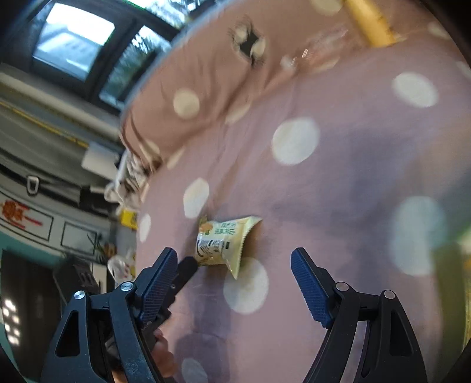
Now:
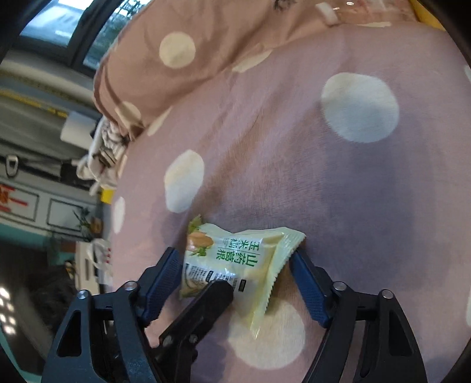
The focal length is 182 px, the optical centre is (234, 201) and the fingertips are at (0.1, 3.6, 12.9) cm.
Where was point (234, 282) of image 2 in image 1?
[223, 243]
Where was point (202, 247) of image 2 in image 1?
[207, 230]
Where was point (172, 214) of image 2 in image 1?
[188, 220]
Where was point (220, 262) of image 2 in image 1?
[216, 235]
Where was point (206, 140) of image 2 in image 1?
[209, 171]
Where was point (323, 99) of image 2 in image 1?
[273, 142]
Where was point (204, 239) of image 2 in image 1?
[208, 226]
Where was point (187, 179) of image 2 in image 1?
[198, 197]
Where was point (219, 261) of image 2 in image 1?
[215, 234]
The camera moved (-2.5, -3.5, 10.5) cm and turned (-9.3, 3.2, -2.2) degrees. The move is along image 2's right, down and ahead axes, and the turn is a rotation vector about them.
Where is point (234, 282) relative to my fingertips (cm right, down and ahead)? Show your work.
Same point in image 1: (223, 243)
Lens distortion: small
Without the rotation = (223, 243) rotated by (9.3, -3.2, 2.2) degrees = (212, 212)
Shift in y = 212 − 282 = -70 px
Pixels from centre = 212 − 201 = 11 px
Depth = (focal length × move down − pixels from centre × move ahead) / shift = (182 × (-3.5) − 11 × 10.5) / (-70) = (-637 − 115.5) / (-70) = -752.5 / (-70) = 10.8 cm
Right of the camera ≈ 0.0 cm
Down from the camera ≈ 5.2 cm
From the fingertips = (right, down, depth) − fingertips = (0.0, 5.2, 10.8) − (0.1, 3.6, 12.9) = (-0.1, 1.6, -2.1) cm
Is that point where the fingertips would close? yes
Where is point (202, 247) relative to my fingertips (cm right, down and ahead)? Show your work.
Same point in image 1: (207, 230)
Lens distortion: small
Without the rotation = (207, 230) rotated by (9.3, -3.2, 2.2) degrees = (196, 199)
Shift in y = 199 − 247 = -48 px
Pixels from centre = 199 − 201 = -2 px
Depth = (focal length × move down − pixels from centre × move ahead) / shift = (182 × (-3.5) − (-2) × 10.5) / (-48) = (-637 − (-21)) / (-48) = -616 / (-48) = 12.8 cm
Right of the camera ≈ -2.3 cm
Down from the camera ≈ 3.4 cm
From the fingertips = (right, down, depth) − fingertips = (-2.3, 3.4, 12.8) − (0.1, 3.6, 12.9) = (-2.4, -0.2, -0.1) cm
Is that point where the fingertips would close? maybe
